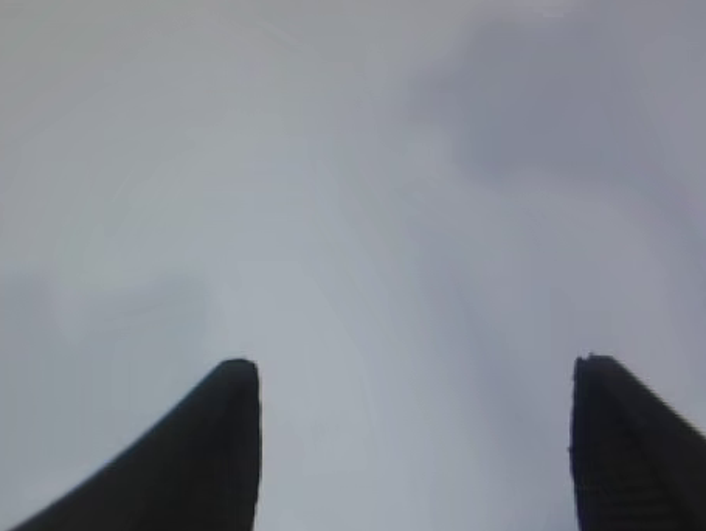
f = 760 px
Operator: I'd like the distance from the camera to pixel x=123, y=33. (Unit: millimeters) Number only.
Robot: 345
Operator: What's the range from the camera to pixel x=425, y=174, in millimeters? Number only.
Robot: 328
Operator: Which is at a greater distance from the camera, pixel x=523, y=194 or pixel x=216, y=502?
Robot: pixel x=523, y=194
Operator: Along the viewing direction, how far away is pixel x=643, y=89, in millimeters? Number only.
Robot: 322
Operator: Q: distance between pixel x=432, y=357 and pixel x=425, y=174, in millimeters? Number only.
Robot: 78
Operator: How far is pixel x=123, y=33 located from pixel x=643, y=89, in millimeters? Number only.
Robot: 232
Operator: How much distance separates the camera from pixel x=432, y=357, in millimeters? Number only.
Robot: 323
